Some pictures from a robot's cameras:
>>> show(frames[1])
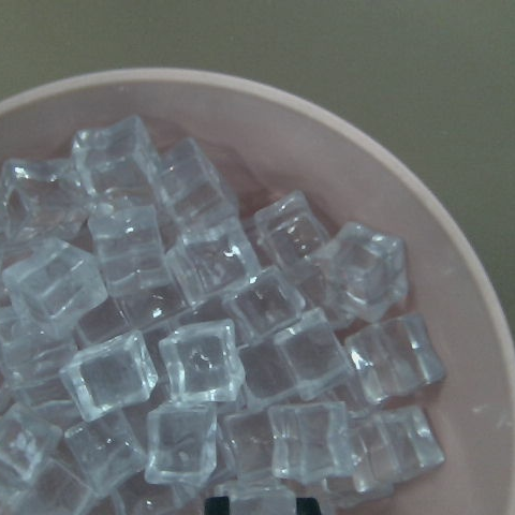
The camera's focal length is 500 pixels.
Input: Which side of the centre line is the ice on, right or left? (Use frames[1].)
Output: left
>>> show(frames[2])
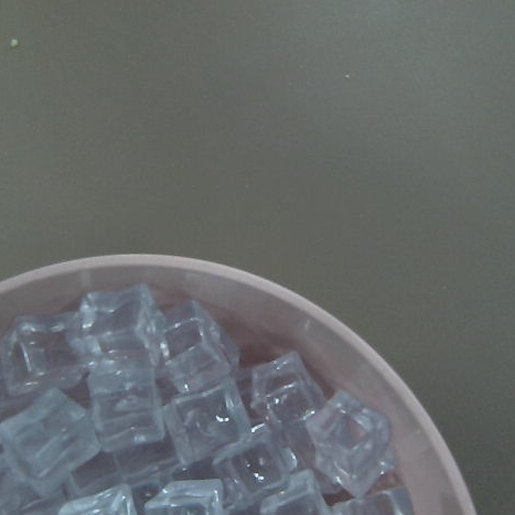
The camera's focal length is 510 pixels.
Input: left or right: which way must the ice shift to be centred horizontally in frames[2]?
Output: right
